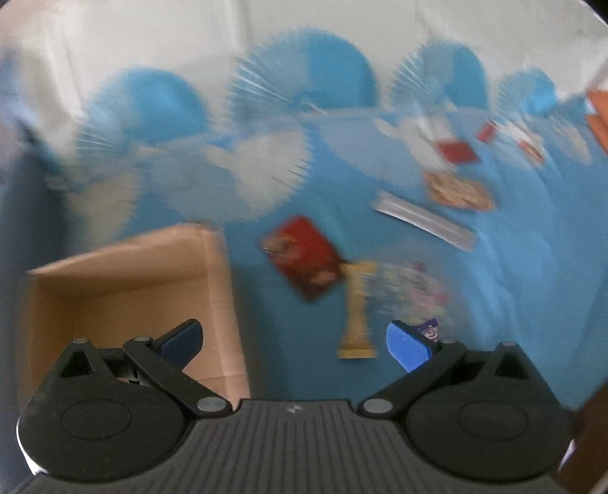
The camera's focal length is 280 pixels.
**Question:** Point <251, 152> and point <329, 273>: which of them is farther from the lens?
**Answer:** point <251, 152>

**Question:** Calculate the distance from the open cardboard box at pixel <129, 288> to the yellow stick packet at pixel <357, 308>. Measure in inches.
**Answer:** ~11.6 inches

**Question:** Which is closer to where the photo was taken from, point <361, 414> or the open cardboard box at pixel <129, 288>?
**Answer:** point <361, 414>

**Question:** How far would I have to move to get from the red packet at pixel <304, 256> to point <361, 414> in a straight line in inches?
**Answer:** ~12.5 inches

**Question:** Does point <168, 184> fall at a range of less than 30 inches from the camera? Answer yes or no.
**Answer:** yes

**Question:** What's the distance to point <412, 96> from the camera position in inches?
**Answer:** ~17.6 inches

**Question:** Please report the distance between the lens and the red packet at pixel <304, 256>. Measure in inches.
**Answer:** ~14.7 inches

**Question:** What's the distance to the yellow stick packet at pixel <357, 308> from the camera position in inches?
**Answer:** ~13.4 inches

